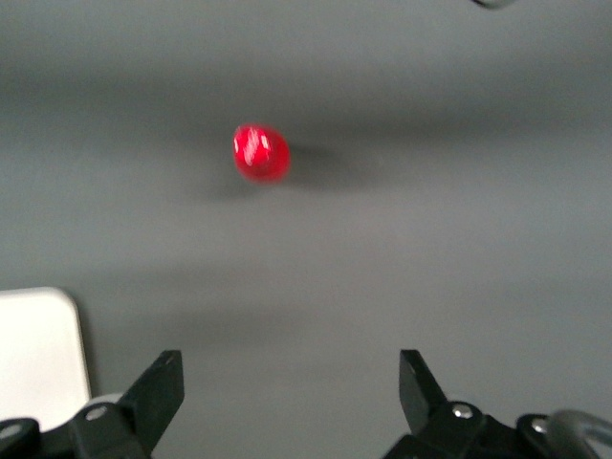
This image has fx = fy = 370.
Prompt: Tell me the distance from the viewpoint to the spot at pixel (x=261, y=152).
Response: 27.3cm

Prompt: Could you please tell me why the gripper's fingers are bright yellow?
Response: The gripper's fingers are actually black, not yellow.

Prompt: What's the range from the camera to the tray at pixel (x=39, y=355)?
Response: 44.3cm

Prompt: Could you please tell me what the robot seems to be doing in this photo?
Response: Reaching for a small red object

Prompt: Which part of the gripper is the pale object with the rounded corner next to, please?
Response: The pale object is next to the gripper's left finger.

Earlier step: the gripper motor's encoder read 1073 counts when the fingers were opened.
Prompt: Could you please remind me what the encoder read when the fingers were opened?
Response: 1073 counts

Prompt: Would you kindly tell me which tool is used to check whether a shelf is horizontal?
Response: A spirit level

